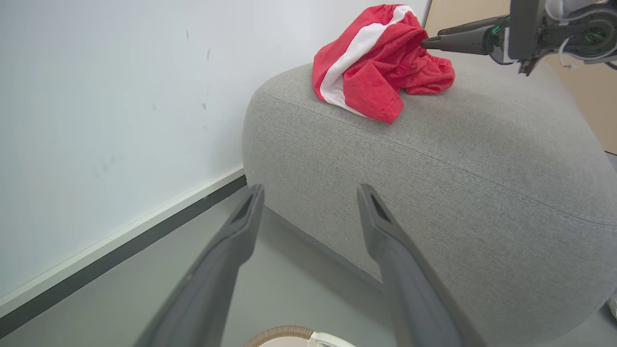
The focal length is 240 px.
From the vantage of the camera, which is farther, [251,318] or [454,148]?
[251,318]

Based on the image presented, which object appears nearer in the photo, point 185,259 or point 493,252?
point 493,252

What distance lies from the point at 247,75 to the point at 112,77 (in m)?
0.259

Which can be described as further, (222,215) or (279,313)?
(222,215)

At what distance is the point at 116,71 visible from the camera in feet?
1.082

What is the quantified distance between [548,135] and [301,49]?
56.0 centimetres

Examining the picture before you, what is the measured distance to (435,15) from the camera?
41.65 inches

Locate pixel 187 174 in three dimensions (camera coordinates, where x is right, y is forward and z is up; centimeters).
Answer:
(-27.0, 50.5, 2.0)

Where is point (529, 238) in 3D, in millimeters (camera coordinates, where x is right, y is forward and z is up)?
(224, 228, -56)

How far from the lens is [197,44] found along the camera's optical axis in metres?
0.406

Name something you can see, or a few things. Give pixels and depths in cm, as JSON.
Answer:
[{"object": "pale wall", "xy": [96, 97], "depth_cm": 32.3}, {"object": "dark baseboard", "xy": [120, 253], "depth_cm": 44.2}]

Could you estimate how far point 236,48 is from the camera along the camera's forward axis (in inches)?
18.49

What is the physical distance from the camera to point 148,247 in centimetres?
48.3

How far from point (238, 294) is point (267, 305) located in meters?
0.059

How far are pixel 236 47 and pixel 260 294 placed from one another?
49.7 centimetres

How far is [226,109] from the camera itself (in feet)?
1.690

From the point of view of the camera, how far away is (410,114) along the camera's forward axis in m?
0.298

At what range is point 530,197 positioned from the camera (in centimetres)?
22.9
